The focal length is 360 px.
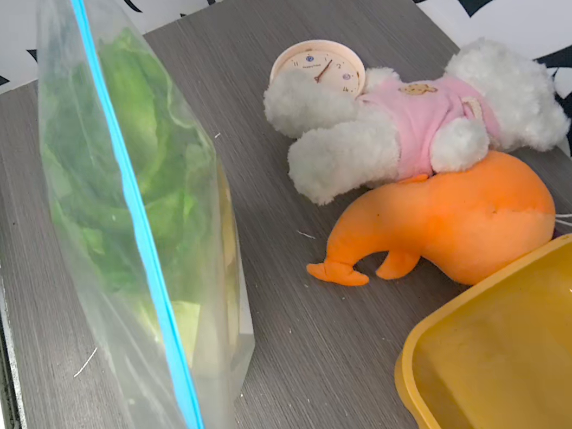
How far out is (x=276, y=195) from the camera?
1.554 feet

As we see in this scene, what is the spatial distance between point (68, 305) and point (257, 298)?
22.7 centimetres

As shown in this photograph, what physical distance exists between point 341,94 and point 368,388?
302 mm

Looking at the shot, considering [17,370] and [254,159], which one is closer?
[17,370]

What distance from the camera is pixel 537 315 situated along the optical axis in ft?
1.378

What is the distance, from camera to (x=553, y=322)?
0.418 meters

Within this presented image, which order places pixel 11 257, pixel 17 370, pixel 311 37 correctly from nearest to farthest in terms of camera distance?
pixel 17 370
pixel 11 257
pixel 311 37

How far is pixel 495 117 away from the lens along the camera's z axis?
1.412ft

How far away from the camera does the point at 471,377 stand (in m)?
0.387

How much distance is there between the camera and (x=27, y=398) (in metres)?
0.337

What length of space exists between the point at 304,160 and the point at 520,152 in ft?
1.010

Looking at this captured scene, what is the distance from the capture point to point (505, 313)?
0.418 m

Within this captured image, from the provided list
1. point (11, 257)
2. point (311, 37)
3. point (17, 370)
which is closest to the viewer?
point (17, 370)

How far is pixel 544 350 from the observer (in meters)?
0.405

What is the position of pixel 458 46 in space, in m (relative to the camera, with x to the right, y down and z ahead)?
(0.237, -0.219, 0.609)

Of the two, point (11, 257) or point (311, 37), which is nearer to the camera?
point (11, 257)

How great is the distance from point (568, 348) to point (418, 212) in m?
0.193

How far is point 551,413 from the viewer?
1.239 feet

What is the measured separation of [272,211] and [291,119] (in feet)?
0.337

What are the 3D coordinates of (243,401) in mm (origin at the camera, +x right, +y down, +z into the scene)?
(-45, 180, 357)

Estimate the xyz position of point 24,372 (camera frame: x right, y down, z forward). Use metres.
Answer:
(-0.295, 0.166, 0.349)

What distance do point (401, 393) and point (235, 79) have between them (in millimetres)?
442
